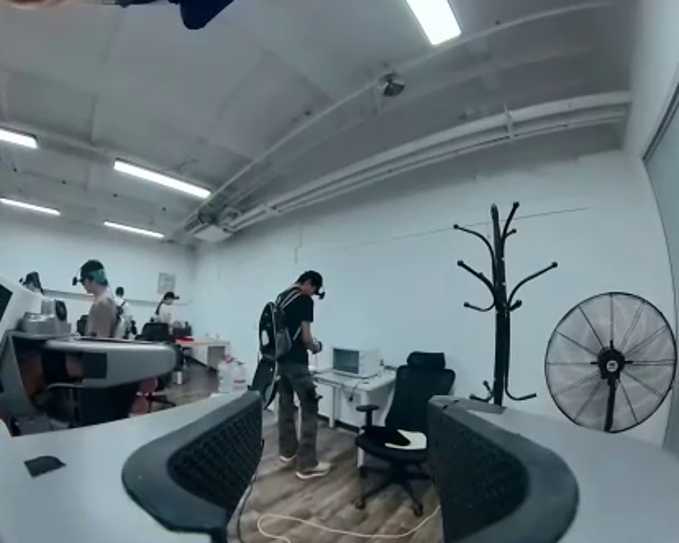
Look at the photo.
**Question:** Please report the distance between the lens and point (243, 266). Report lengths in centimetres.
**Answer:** about 453 centimetres

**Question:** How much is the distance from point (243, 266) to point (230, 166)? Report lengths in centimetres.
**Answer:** about 184 centimetres

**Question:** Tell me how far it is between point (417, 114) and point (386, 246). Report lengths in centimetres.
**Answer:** about 151 centimetres

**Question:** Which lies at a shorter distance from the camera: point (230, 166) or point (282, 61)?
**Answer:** point (282, 61)

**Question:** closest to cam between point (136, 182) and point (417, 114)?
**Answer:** point (417, 114)

